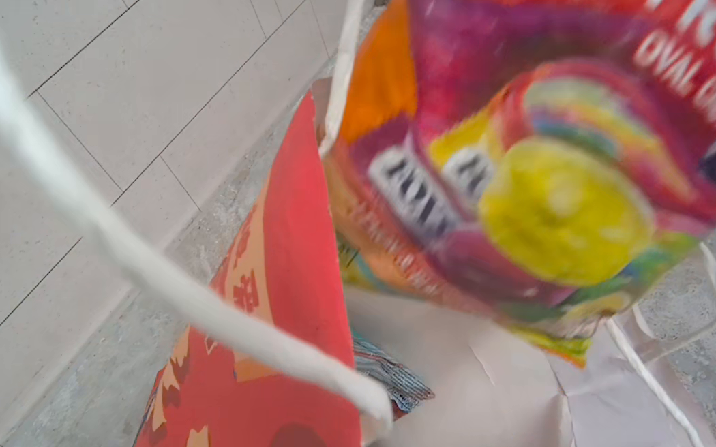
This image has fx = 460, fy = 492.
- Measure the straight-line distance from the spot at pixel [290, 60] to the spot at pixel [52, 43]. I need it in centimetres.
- About 31.1 cm.
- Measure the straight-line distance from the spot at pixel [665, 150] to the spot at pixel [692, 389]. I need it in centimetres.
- About 26.2 cm.
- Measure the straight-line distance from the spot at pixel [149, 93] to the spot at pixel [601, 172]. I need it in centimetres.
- About 52.0 cm.
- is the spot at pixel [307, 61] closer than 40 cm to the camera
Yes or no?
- No.
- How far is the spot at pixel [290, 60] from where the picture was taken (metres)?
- About 0.688 m.
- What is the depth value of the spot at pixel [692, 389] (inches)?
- About 12.1 in.
